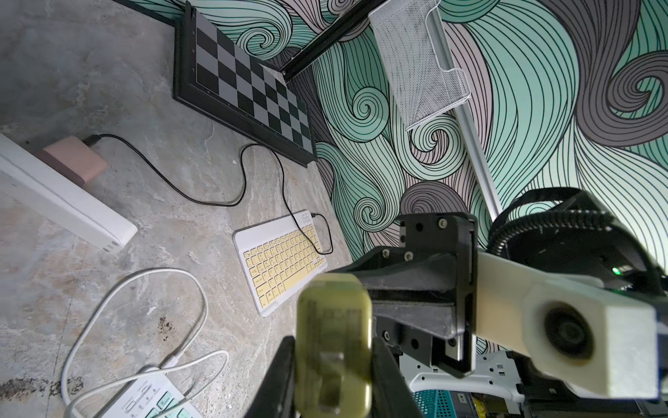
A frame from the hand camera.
1. How far from the camera would you say point (358, 202) is?
78.6 cm or so.
2. the depth at point (369, 183)?
Around 75.6 cm.
3. Which is the more distant of point (533, 281) and point (450, 43)?
Point (450, 43), by depth.
